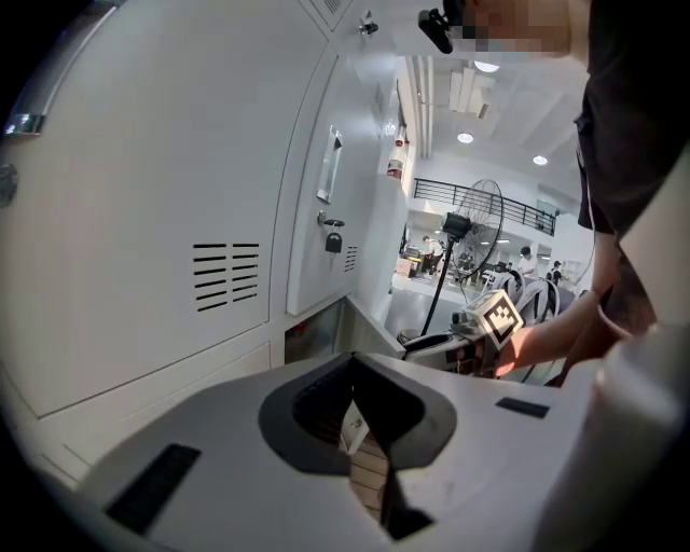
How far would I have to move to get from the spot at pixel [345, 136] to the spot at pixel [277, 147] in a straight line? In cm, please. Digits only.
15.0
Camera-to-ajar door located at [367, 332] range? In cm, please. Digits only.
34.7
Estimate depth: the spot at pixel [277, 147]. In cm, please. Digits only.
13.7
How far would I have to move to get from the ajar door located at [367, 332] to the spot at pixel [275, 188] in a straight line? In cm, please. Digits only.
31.5
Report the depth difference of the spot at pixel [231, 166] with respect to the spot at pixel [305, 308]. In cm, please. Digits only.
-14.7
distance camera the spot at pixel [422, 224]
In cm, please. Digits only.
517.9
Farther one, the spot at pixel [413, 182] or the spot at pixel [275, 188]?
spot at pixel [413, 182]
